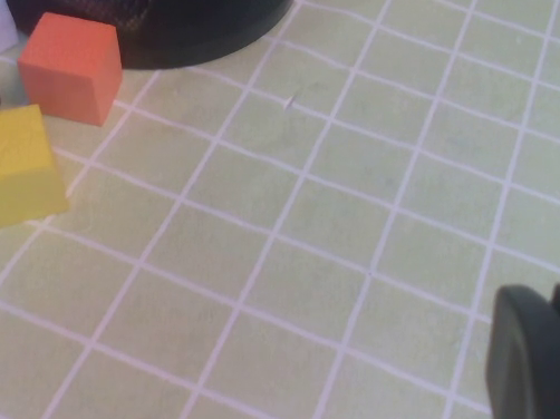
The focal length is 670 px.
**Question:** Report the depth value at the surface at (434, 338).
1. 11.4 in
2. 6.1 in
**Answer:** 1. 11.4 in

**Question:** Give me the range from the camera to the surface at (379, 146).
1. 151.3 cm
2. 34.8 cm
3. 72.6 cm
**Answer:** 2. 34.8 cm

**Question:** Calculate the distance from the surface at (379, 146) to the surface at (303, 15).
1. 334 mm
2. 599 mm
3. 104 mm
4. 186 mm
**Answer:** 3. 104 mm

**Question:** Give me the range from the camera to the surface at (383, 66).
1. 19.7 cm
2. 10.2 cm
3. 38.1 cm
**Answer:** 3. 38.1 cm

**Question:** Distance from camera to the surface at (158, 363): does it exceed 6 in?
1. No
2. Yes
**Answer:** 2. Yes

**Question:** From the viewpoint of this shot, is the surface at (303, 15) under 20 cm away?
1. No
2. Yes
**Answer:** 1. No

